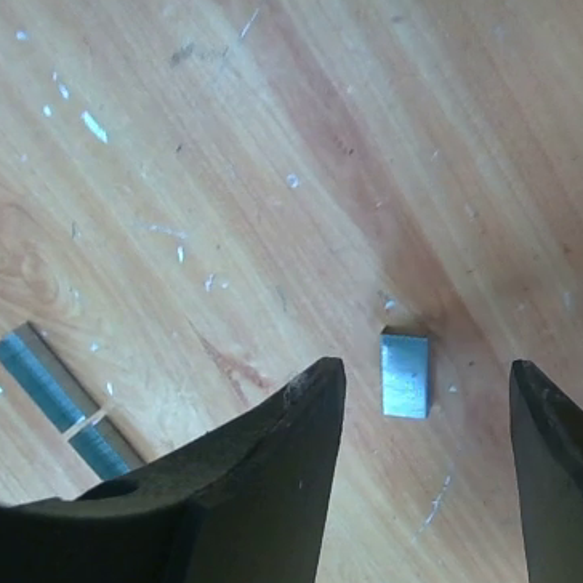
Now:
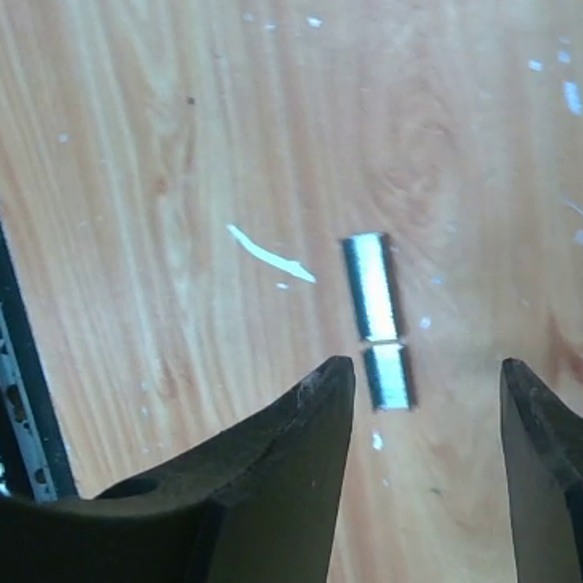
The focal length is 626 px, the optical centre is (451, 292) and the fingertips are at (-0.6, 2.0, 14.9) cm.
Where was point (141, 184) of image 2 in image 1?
out of view
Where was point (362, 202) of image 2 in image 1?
out of view
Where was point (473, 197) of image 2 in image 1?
[75, 258]
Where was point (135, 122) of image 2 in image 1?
out of view
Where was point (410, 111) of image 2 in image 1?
out of view
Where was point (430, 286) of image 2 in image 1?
[93, 353]
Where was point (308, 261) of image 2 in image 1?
out of view
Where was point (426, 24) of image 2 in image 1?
out of view
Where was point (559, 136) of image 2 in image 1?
[106, 168]
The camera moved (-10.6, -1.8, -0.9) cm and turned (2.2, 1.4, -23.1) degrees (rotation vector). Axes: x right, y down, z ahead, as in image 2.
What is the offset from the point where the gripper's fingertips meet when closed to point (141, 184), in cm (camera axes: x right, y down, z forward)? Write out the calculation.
Match in image 1: out of view, so can't triangulate
Depth ≈ 21.1 cm
Right of the camera ≈ -10.6 cm
Down from the camera ≈ -3.6 cm
From the fingertips = (right, down, depth) - fingertips = (-10.6, -3.6, 21.1) - (-0.6, 2.0, 14.9) = (-10.0, -5.6, 6.2) cm
Would the fingertips close on that exact spot? no
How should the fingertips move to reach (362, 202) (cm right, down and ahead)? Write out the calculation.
Match in image 1: out of view, so can't triangulate
Depth ≈ 19.2 cm
Right of the camera = (x - centre x) · depth / focal length = (362 - 451) · 19.2 / 626 = -2.7 cm
Down from the camera = (y - centre y) · depth / focal length = (202 - 292) · 19.2 / 626 = -2.8 cm
From the fingertips = (right, down, depth) - fingertips = (-2.7, -2.8, 19.2) - (-0.6, 2.0, 14.9) = (-2.1, -4.8, 4.3) cm
Would the fingertips close on that exact spot? no
